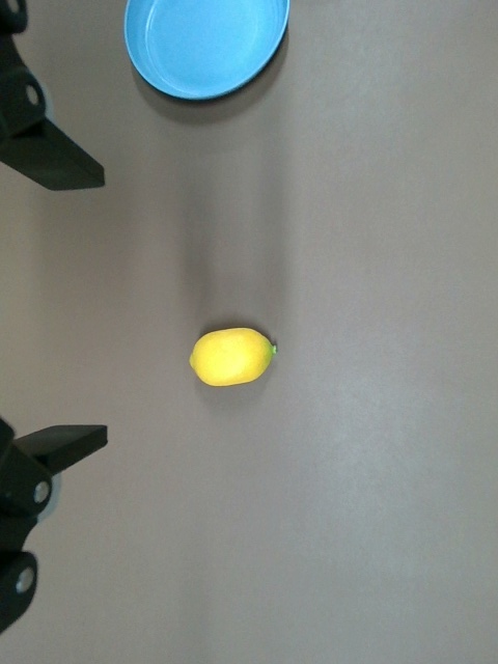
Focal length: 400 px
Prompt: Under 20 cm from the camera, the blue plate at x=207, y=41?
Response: no

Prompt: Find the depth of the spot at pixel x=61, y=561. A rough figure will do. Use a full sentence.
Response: From the lens, the spot at pixel x=61, y=561 is about 48 cm away.

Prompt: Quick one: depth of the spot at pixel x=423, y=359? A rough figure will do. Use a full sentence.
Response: The camera sees the spot at pixel x=423, y=359 at a depth of 42 cm.

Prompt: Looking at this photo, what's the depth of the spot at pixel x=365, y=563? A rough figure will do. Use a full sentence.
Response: Measured from the camera, the spot at pixel x=365, y=563 is 42 cm away.

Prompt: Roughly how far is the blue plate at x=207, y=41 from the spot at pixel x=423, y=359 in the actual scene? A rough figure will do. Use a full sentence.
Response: Measured in 3D, the distance from the blue plate at x=207, y=41 to the spot at pixel x=423, y=359 is 44 cm.

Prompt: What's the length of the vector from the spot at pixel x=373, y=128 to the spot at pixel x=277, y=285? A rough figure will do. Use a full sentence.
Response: The distance of the spot at pixel x=373, y=128 from the spot at pixel x=277, y=285 is about 20 cm.

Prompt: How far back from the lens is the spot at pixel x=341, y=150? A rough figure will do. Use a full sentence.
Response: From where the picture was taken, the spot at pixel x=341, y=150 is about 45 cm away.

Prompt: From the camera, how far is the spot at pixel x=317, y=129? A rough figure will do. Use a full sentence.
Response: The estimated depth of the spot at pixel x=317, y=129 from the camera is 45 cm.

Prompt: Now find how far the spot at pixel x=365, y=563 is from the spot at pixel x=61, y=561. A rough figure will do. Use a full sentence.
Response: Going straight from the spot at pixel x=61, y=561 to the spot at pixel x=365, y=563 covers 36 cm.

